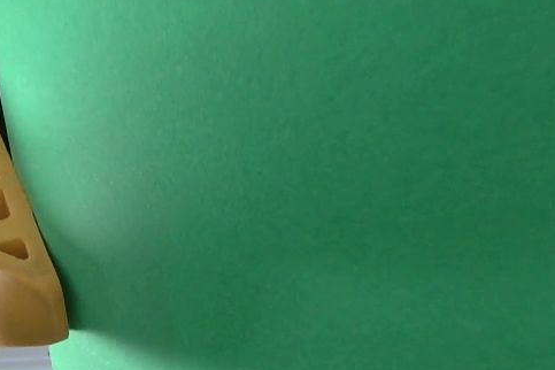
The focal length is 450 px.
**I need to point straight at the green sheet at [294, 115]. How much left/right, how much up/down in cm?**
0.9 cm to the right; 5.4 cm up.

